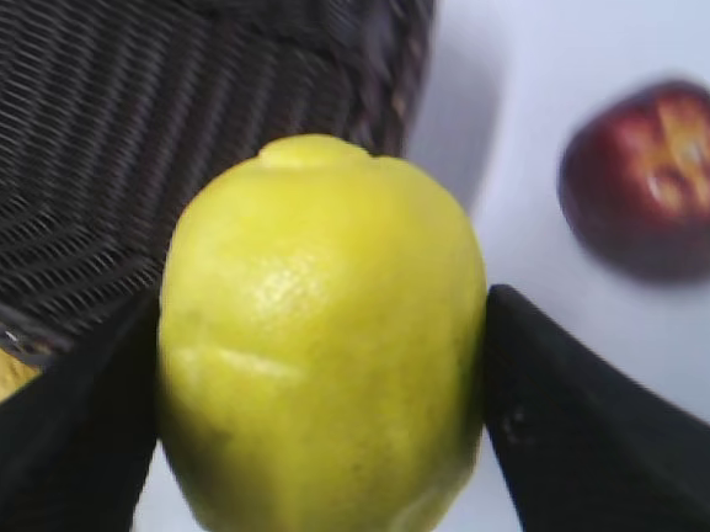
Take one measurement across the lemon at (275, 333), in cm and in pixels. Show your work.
Real size ≈ 5.5 cm
Edges: (159, 333), (482, 333)
Size in pixels = 482 − 159 = 323 px
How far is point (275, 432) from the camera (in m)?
0.09
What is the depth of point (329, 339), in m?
0.09
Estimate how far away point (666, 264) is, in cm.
21.6
